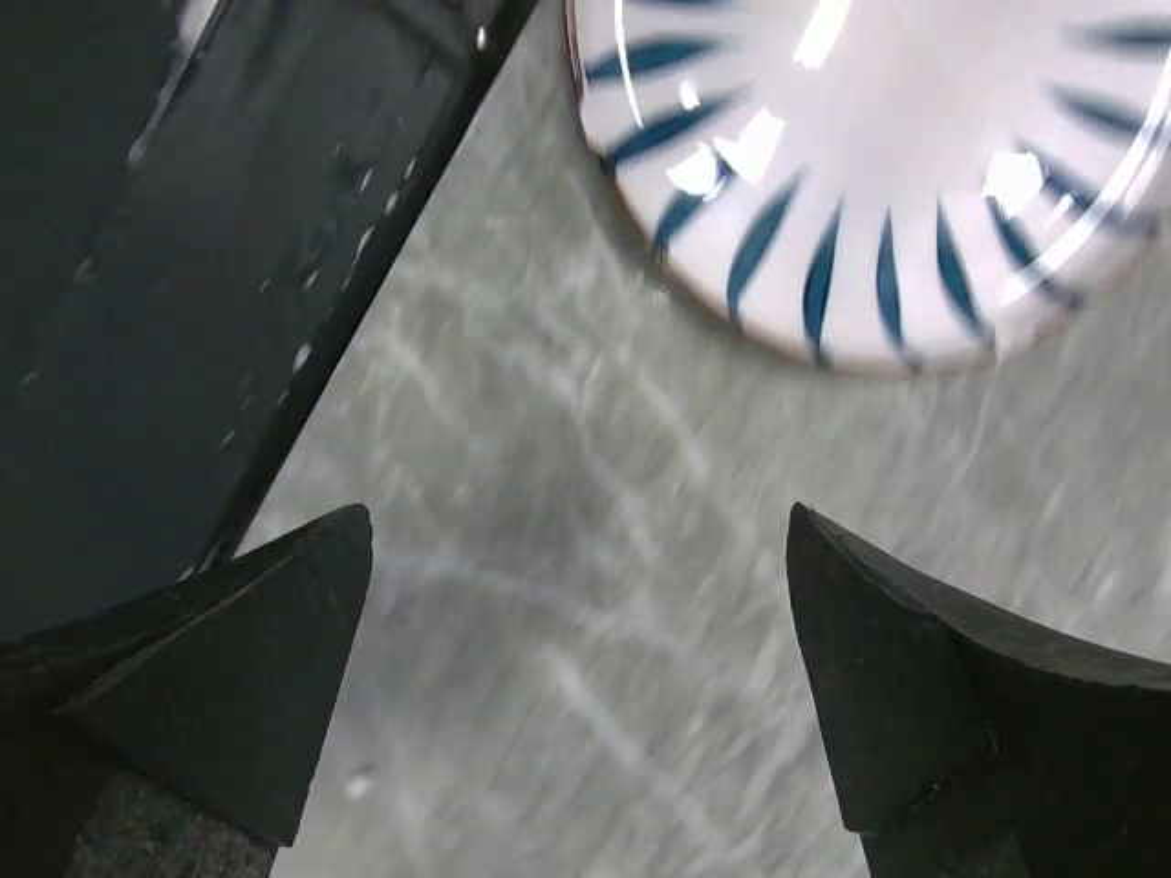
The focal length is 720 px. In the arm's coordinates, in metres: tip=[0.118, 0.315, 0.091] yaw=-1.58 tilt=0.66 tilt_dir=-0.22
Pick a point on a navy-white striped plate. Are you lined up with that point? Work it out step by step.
Navy-white striped plate: pixel (891, 183)
Spot straight below the gripper: (543, 433)
Error right in the picture ≈ 0.107 m
Error up in the picture ≈ 0.076 m
Picture right, in the arm's axes = (cos(yaw), sin(yaw)) = (cos(-1.58), sin(-1.58)) = (-0.009, -1.000)
Picture up, in the arm's axes = (-sin(yaw), cos(yaw)) = (1.000, -0.009)
Move = error right × picture right + error up × picture up = 0.107 × (-0.009, -1.000) + 0.076 × (1.000, -0.009) = (0.075, -0.108) m
Target = tip + move = (0.118, 0.315) + (0.075, -0.108) = (0.193, 0.207) m
Length of the move = √(0.075² + (-0.108)²) = 0.131 m
Lined up (within 0.02 m)? 0.131 ≥ 0.02, so no
